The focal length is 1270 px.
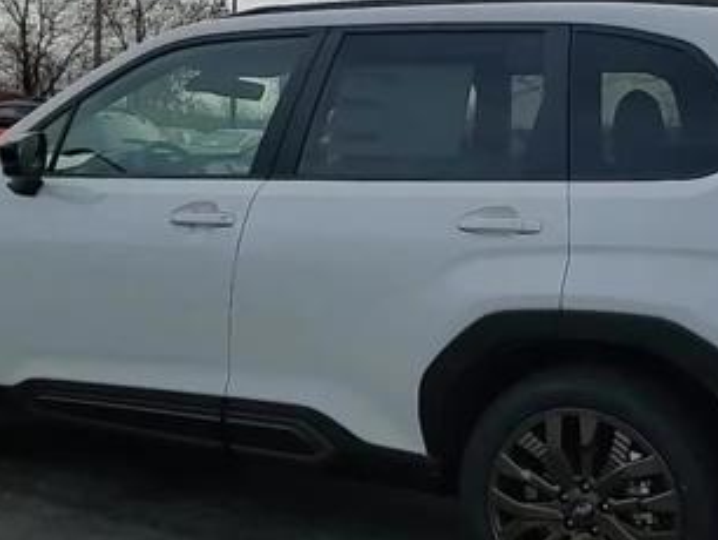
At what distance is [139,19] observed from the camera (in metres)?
46.0

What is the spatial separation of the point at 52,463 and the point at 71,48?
4260 cm

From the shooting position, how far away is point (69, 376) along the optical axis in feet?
15.1

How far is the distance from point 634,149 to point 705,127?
0.21 meters

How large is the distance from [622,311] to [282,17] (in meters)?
1.67

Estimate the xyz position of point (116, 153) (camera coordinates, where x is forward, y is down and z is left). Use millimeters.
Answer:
(4619, -420, 874)

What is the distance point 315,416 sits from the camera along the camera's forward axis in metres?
4.05

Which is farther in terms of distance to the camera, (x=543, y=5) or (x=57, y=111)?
(x=57, y=111)

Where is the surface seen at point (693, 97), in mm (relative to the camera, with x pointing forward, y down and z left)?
(3565, -489, -948)

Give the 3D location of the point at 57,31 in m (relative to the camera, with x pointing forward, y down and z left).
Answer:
(46.12, -8.59, 10.85)

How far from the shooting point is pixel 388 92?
13.3 feet

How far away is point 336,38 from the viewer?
4205 mm

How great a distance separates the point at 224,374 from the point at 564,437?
3.93 ft

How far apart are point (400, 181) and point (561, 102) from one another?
556mm

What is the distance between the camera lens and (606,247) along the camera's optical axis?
3551mm

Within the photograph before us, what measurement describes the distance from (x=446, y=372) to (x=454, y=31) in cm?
107

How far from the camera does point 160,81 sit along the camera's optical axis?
15.1ft

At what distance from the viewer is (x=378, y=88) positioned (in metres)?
4.08

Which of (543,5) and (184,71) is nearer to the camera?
(543,5)

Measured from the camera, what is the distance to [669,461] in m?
3.47

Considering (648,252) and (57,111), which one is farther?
(57,111)
